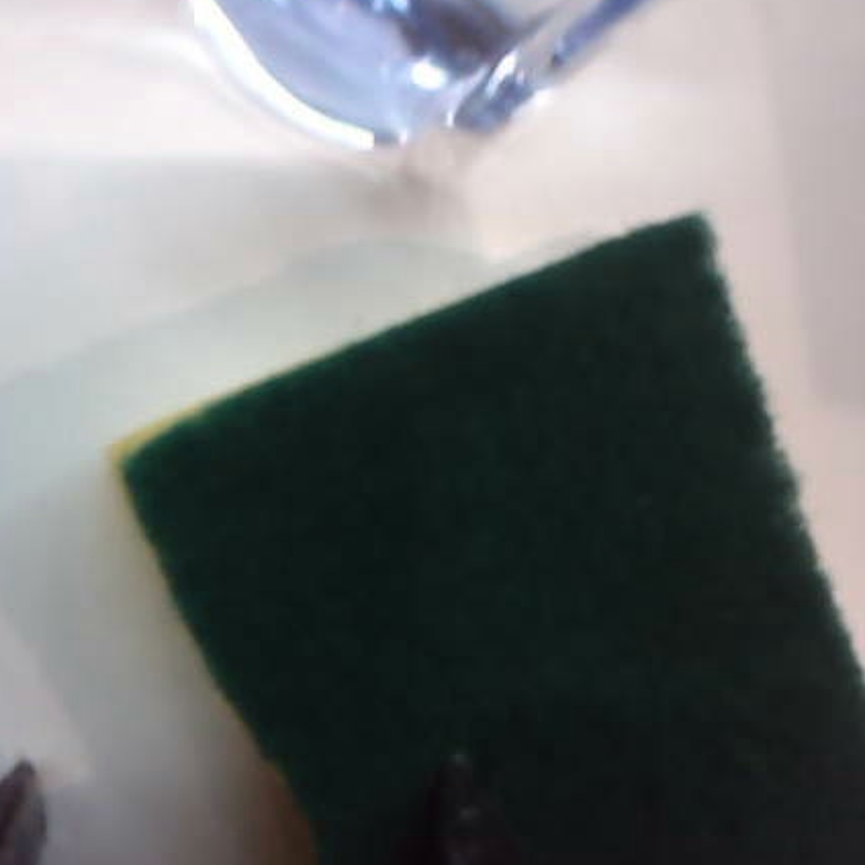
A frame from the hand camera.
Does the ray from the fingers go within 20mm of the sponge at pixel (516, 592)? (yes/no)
no
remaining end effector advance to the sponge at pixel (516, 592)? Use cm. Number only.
2.0
